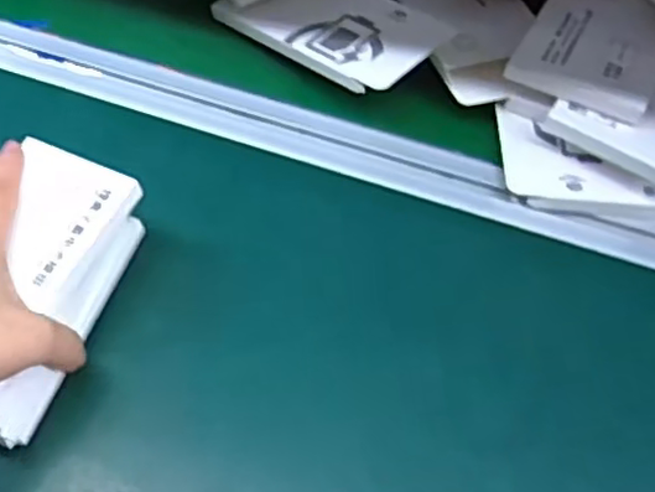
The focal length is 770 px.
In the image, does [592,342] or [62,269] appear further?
[592,342]

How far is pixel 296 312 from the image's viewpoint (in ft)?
1.537

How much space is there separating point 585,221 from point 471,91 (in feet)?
0.346

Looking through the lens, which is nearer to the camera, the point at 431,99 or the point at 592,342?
the point at 592,342

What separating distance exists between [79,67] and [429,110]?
24.6 cm

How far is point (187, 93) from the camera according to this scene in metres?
0.524

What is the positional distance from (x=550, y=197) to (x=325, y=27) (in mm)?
179

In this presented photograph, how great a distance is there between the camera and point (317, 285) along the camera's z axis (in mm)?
475

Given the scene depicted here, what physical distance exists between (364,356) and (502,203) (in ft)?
0.449

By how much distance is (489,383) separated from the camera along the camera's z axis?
1.489 ft

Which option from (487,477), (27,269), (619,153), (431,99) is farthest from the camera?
(431,99)

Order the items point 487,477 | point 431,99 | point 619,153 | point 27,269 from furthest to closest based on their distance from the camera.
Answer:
point 431,99 > point 619,153 > point 487,477 > point 27,269

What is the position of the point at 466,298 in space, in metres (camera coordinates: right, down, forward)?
(0.077, 0.028, 0.472)

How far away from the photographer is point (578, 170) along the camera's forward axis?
0.509m

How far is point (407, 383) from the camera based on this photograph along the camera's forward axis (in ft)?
1.486

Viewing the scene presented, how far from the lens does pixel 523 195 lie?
1.640 feet

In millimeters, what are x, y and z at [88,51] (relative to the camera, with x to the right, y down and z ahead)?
(-175, -142, 537)

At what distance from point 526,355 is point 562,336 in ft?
0.078

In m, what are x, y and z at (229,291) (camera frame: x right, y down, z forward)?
(-0.060, 0.027, 0.469)

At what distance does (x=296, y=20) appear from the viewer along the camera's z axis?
1.711 feet

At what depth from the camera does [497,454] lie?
0.438 metres

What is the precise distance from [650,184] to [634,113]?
0.044 metres

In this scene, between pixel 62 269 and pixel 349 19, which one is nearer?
pixel 62 269
